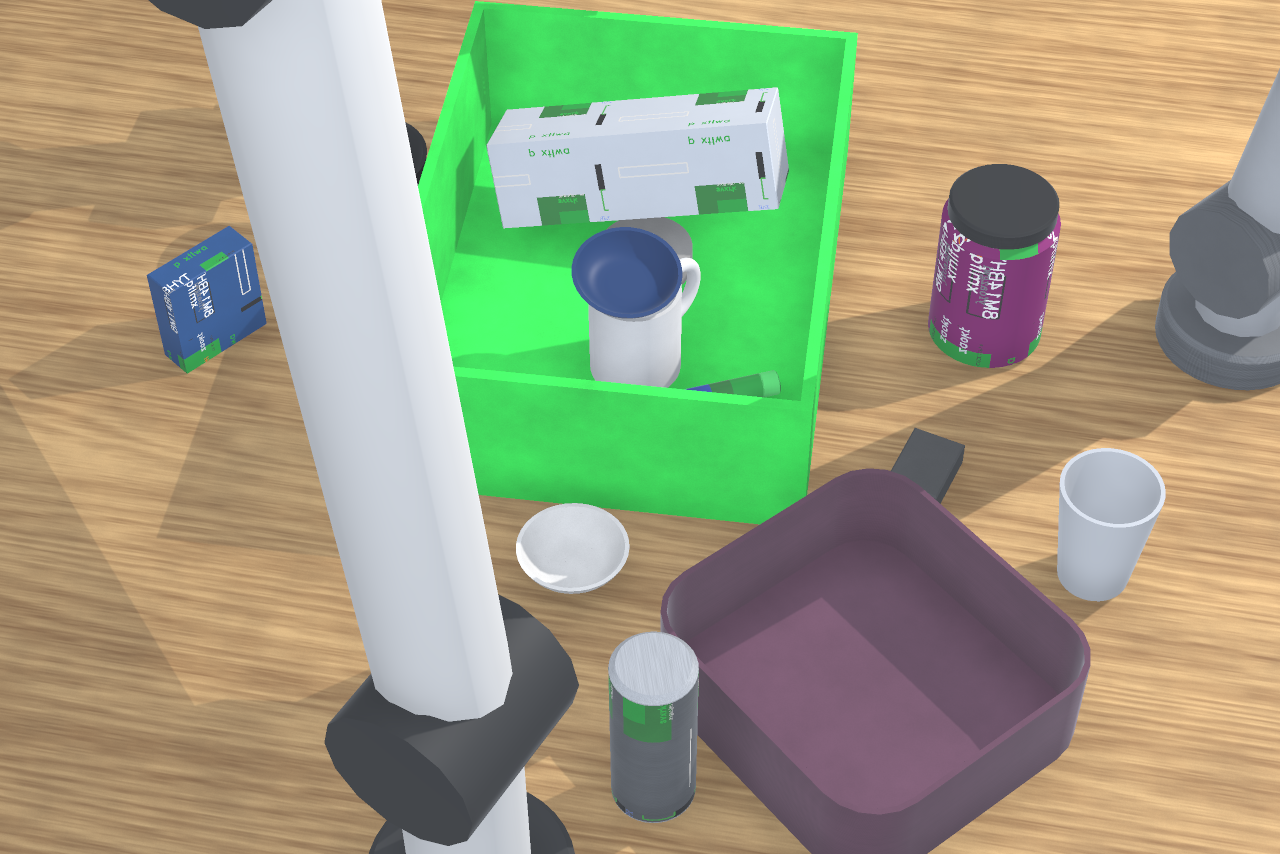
(1) Before I go further, how long is the jar (meters)? Format: JSON
Solution: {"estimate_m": 0.15}
(2) is the block at <930, 462> thinner than 0.06 meters across
Format: JSON
Solution: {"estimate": true}
(3) Let me know whether the jar exceeds 0.04 meters in width. Format: JSON
Solution: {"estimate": true}
